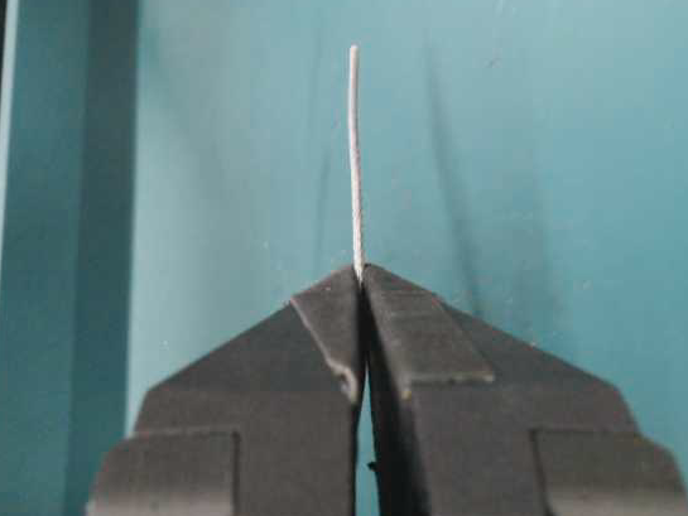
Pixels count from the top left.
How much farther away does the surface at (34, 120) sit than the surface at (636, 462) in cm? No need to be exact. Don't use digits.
Fourteen centimetres.

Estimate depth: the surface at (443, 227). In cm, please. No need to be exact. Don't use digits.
Twenty centimetres.

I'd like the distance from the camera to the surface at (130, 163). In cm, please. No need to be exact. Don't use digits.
Twenty-one centimetres.

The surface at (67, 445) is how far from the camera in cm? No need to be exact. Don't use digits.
Twenty centimetres.

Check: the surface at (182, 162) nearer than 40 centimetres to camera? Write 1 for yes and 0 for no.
1

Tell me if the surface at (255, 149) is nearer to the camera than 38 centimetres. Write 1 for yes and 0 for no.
1

